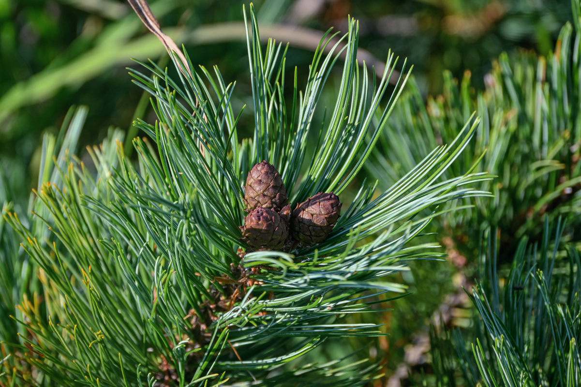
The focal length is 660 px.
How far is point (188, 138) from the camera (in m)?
0.24
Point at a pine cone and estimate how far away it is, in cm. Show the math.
Position in the image: (315, 218)
Edges: (296, 239), (335, 195)
Size in the image = √((335 - 296)² + (239 - 195)²) = 59 px
Real size ≈ 2.3 cm
Depth = focal length · real size / size in the image = 660 · 2.3 / 59 = 25.7 cm
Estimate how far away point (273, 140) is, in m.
0.28
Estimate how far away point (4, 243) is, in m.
0.34
